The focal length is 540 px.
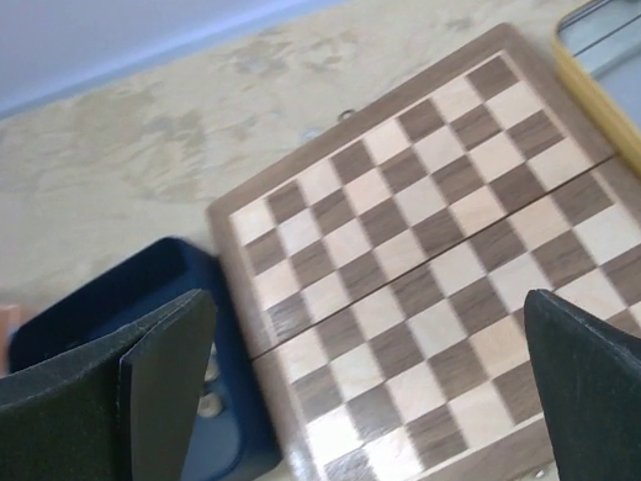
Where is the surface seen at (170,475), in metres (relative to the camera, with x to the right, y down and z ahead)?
(-0.033, 0.052, 0.121)

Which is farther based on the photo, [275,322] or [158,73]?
[158,73]

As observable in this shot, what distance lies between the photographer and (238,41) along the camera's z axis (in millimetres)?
557

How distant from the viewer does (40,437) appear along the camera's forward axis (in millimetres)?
76

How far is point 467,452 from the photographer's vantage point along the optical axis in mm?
311

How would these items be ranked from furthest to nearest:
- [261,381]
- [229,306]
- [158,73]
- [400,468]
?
[158,73] > [229,306] > [261,381] > [400,468]

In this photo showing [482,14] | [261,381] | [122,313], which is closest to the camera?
[261,381]

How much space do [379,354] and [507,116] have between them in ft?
0.626

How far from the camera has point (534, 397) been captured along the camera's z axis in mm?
305

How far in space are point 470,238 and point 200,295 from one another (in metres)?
0.249

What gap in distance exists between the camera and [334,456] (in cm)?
34.4

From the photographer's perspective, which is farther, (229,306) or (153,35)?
(153,35)

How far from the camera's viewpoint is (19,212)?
60.7cm

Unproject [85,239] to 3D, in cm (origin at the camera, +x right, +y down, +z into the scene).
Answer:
(-22.8, 0.0, 54.7)

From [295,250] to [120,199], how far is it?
0.753ft

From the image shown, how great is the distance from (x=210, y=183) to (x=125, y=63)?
0.220m

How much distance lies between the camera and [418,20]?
1.542ft

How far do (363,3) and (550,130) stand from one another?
0.790ft

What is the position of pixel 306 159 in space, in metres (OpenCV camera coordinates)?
(-0.010, -0.065, 0.437)

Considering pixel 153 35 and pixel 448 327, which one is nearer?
pixel 448 327

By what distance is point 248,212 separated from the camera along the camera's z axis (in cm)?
44.2

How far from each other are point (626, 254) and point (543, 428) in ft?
0.382

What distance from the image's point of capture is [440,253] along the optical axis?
0.360 m
